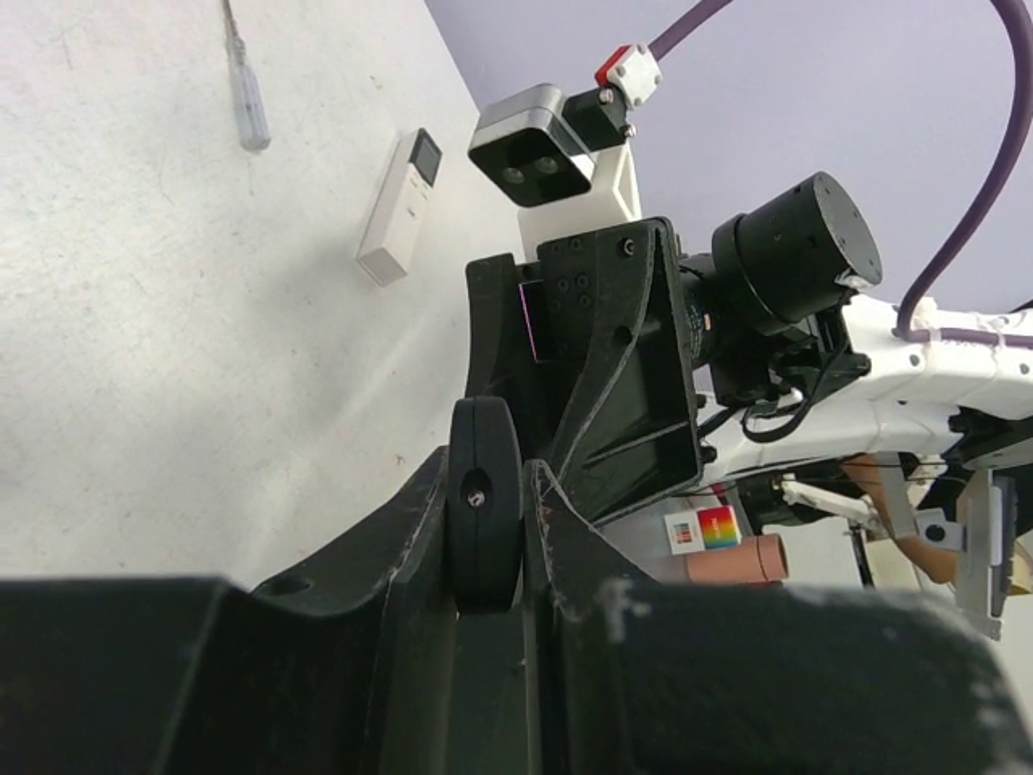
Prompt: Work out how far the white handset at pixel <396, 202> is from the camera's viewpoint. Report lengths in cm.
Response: About 45.2 centimetres.

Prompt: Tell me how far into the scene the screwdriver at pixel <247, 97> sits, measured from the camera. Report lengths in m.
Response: About 0.366 metres.

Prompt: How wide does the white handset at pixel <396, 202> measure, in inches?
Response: About 1.4 inches.

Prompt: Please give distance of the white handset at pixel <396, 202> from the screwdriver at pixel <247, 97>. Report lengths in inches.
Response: About 4.6 inches.

